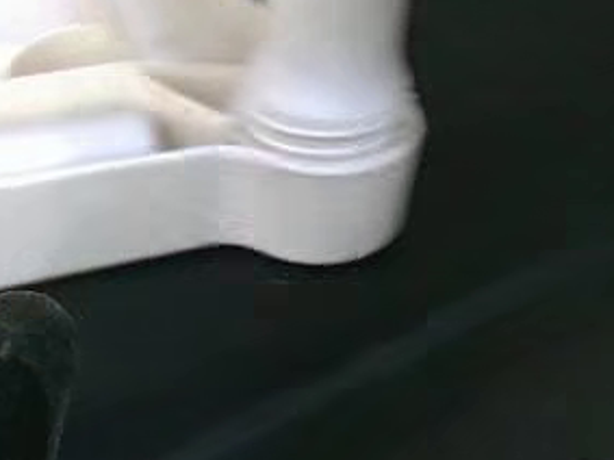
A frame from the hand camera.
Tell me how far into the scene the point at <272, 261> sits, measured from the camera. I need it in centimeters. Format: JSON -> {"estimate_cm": 23.7}
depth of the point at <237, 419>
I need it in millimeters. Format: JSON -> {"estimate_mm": 197}
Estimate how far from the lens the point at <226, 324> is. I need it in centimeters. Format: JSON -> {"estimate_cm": 21.8}
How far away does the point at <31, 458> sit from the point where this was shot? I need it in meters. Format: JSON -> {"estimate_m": 0.080}
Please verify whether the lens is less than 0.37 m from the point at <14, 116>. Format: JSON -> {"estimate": true}
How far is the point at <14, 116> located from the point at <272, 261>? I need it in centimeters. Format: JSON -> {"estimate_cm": 7.6}
